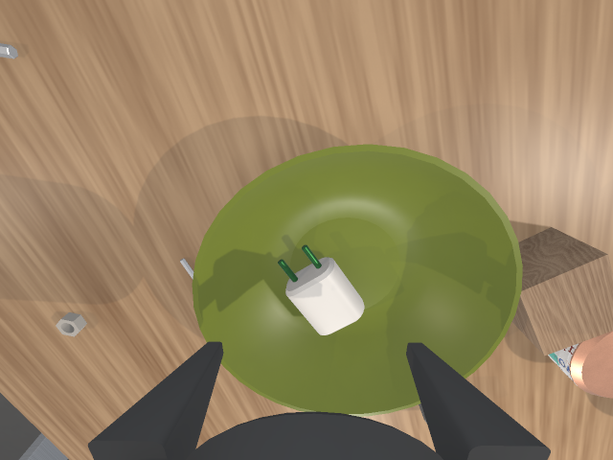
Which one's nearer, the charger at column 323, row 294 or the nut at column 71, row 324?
The charger is closer.
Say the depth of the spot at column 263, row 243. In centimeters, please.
Depth: 18.5 centimeters.
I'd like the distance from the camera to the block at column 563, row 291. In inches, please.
Maybe 6.5 inches.
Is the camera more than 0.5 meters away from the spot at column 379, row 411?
No.
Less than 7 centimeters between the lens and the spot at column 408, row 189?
No.
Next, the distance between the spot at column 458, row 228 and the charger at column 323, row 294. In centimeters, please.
I get 9.0 centimeters.
